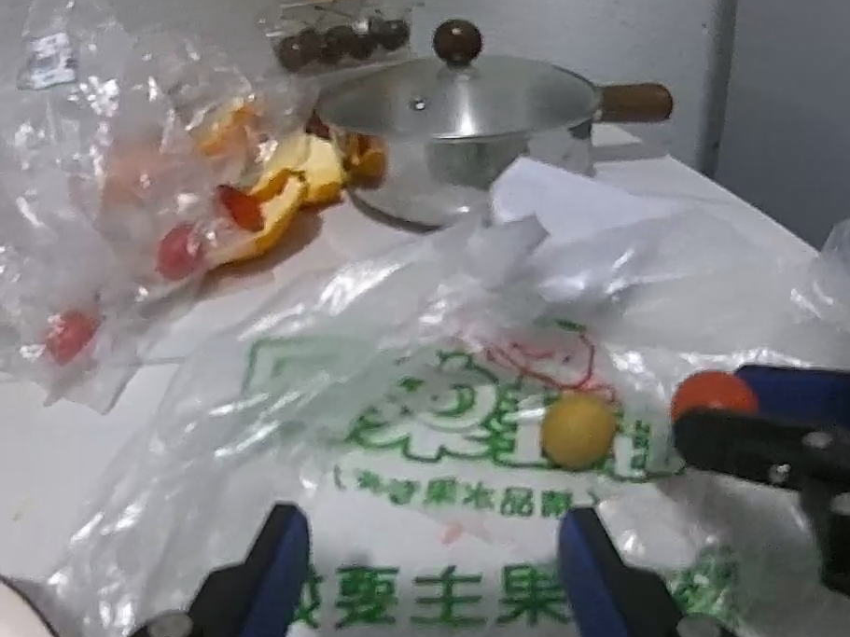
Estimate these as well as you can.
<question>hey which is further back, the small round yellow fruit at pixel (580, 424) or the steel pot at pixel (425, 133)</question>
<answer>the steel pot</answer>
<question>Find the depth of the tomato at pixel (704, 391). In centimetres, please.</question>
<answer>15.7 centimetres</answer>
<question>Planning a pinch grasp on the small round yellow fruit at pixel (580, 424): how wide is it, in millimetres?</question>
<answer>25 millimetres</answer>
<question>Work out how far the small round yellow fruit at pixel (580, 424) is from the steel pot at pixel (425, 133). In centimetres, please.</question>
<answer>17.8 centimetres</answer>
